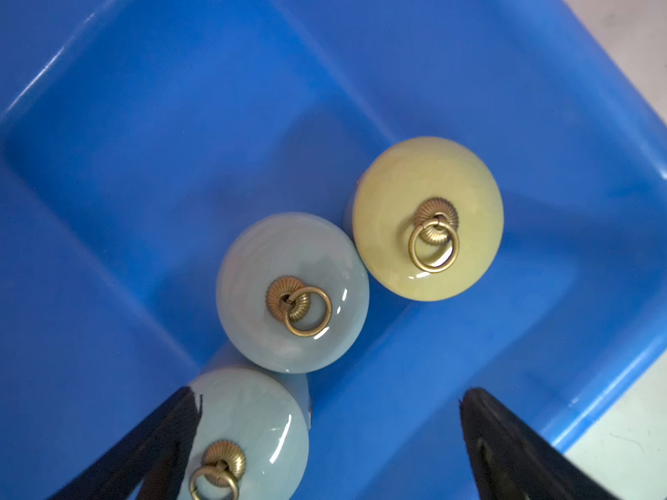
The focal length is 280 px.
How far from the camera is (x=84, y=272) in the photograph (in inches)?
8.34

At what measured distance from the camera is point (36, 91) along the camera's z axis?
0.21 m

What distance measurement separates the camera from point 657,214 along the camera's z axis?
0.12 meters

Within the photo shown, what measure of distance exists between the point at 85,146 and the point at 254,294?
0.670 ft

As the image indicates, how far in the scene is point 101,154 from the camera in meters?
0.22

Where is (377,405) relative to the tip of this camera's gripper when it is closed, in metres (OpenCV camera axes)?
(0.032, 0.054, 0.104)

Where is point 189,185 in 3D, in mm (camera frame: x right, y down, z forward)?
(-117, -50, 225)

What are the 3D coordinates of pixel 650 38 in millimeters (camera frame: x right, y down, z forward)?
(265, -166, 236)

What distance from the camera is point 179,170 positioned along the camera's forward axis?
22.4 centimetres

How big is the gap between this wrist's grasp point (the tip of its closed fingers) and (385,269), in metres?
0.07

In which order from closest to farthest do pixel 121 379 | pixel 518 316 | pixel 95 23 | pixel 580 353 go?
pixel 580 353, pixel 518 316, pixel 121 379, pixel 95 23

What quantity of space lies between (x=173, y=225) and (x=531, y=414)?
0.833 ft

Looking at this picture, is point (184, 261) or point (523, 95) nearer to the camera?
point (523, 95)

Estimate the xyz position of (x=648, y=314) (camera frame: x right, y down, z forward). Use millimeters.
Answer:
(130, 25, 118)

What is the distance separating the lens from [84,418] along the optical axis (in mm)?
152

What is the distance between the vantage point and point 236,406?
0.14 m

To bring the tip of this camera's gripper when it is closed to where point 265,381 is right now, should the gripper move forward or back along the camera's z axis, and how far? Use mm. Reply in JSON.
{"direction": "forward", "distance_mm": 51}

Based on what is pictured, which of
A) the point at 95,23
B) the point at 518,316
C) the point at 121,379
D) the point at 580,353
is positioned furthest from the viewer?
the point at 95,23

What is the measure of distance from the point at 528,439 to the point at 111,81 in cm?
31.7

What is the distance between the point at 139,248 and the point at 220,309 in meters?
0.13

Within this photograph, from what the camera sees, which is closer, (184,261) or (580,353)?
(580,353)

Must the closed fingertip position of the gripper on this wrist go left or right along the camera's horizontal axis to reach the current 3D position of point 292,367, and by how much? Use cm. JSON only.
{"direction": "left", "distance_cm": 2.0}

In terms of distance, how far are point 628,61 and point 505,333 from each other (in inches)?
10.05

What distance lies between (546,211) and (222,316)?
0.19 m

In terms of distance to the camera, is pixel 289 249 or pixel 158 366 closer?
pixel 289 249

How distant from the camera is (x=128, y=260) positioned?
22.6 cm

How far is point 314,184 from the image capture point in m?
0.23
